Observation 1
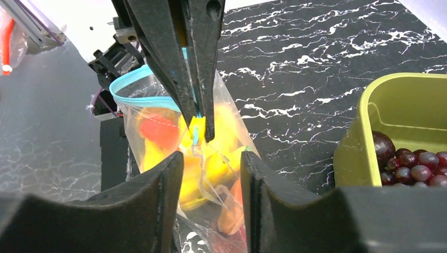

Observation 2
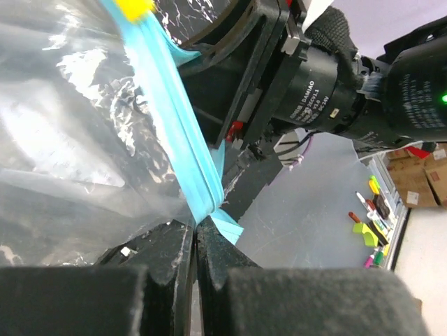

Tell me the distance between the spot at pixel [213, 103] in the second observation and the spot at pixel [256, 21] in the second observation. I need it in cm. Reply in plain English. Roughly 6.2 cm in a straight line.
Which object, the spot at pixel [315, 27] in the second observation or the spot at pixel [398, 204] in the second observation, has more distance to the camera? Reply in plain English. Probably the spot at pixel [398, 204] in the second observation.
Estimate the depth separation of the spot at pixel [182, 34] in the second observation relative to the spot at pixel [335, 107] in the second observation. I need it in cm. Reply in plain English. Around 30.6 cm deeper.
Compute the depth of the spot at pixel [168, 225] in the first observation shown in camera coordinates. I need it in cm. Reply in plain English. 11.3 cm, roughly.
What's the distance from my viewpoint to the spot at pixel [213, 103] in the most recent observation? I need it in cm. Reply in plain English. 20.7 cm.
